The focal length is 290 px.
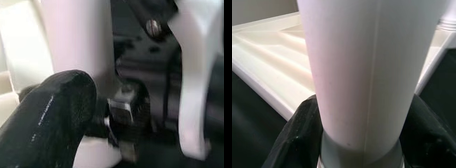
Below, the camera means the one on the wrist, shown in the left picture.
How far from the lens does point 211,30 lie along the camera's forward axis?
114mm

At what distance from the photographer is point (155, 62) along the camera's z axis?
0.128 metres

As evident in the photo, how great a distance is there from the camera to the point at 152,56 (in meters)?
0.131

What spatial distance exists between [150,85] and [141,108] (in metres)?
0.011

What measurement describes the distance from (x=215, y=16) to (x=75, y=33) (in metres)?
0.063

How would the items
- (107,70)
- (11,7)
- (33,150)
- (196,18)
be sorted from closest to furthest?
(33,150) → (196,18) → (107,70) → (11,7)

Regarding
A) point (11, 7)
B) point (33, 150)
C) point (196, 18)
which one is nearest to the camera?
point (33, 150)

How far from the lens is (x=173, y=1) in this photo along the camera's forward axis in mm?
104

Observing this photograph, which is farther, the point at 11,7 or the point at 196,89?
the point at 11,7

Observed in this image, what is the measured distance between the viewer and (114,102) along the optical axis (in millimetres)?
129

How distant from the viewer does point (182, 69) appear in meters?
0.123

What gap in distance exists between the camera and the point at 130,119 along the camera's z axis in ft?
0.426

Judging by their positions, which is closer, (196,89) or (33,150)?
(33,150)

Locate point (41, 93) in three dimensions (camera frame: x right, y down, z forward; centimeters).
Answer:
(-1.8, 0.2, 7.7)

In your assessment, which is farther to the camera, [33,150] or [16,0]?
[16,0]

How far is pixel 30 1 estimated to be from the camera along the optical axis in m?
0.341

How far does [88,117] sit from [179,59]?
51mm

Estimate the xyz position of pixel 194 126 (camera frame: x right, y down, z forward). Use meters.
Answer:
(0.035, 0.018, 0.122)

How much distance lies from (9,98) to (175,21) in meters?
0.121

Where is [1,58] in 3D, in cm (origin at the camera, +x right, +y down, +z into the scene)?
(-10.2, -2.5, 27.5)

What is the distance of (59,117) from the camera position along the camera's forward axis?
73 mm

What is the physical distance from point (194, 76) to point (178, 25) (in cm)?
2.3
